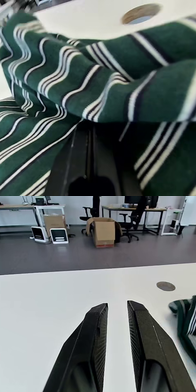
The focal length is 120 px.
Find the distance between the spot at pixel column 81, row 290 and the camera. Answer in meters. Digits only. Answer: 0.335
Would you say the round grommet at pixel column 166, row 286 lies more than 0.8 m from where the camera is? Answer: no
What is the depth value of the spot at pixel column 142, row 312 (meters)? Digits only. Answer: 0.072
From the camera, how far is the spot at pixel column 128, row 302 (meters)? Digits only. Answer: 0.091
